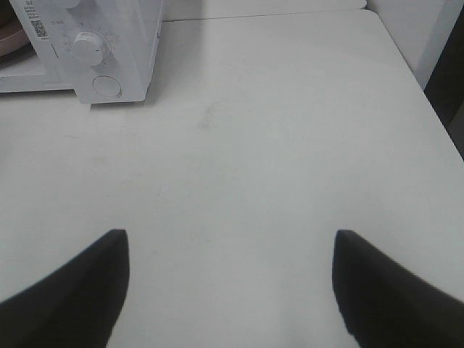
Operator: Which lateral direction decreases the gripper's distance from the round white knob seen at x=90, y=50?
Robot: left
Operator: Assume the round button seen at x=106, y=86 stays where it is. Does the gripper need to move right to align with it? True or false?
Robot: False.
